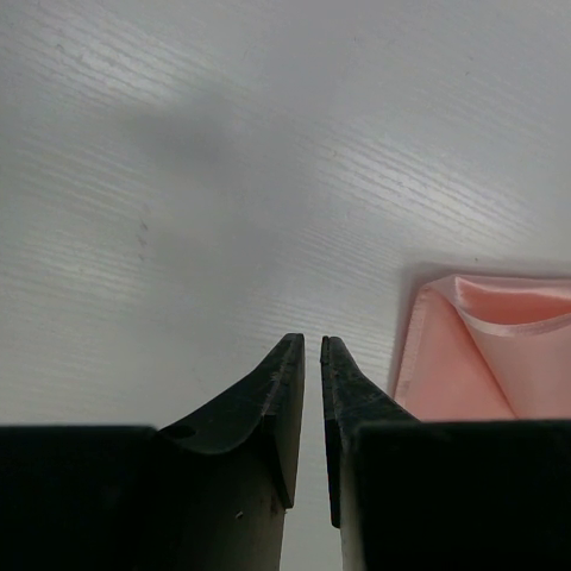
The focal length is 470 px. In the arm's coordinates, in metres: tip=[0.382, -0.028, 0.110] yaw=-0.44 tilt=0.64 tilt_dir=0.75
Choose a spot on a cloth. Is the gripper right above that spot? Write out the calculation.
Cloth: pixel (500, 347)
Spot straight below the gripper: (267, 269)
Error right in the picture ≈ 0.147 m
Error up in the picture ≈ -0.063 m
Picture right, in the arm's axes = (cos(yaw), sin(yaw)) = (cos(-0.44), sin(-0.44)) = (0.905, -0.426)
Picture up, in the arm's axes = (-sin(yaw), cos(yaw)) = (0.426, 0.905)
Move = error right × picture right + error up × picture up = 0.147 × (0.905, -0.426) + (-0.063) × (0.426, 0.905) = (0.106, -0.120) m
Target = tip + move = (0.382, -0.028) + (0.106, -0.120) = (0.488, -0.148) m
Distance to move = √(0.106² + (-0.120)²) = 0.160 m
Lined up (within 0.02 m)? 0.160 ≥ 0.02, so no
